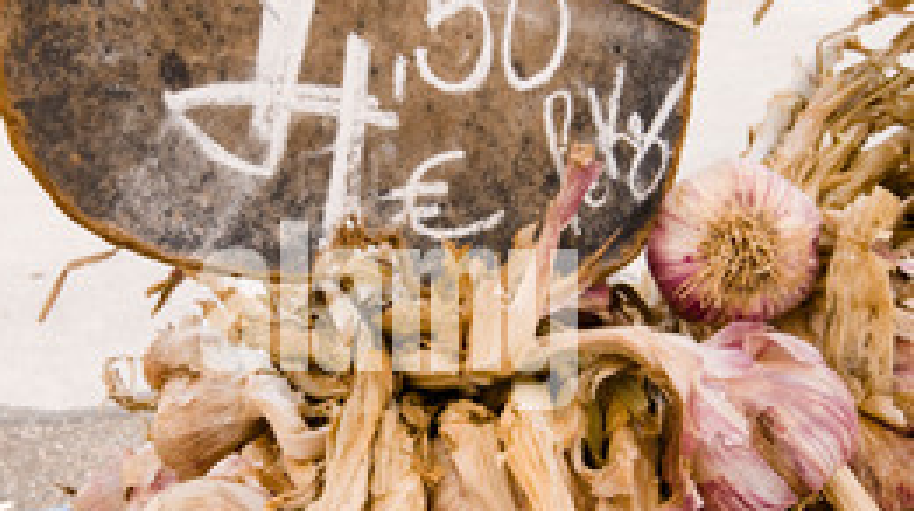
Distance of the purple-striped garlic located at (740, 418) from the lens?
1) 0.96 metres 2) 1.85 metres 3) 0.50 metres

3)

Would you say pixel (586, 26) lies more than 1 metre from where the camera is?
1) Yes 2) No

2)

I need to know: is pixel (478, 8) over 0.3 metres from the camera?
1) Yes 2) No

1)

Tell me the distance from the camera to pixel (250, 397).
1) 0.52 metres 2) 0.25 metres

1)

From the camera, how far is pixel (901, 411)?
1) 0.81 metres 2) 0.55 metres

2)

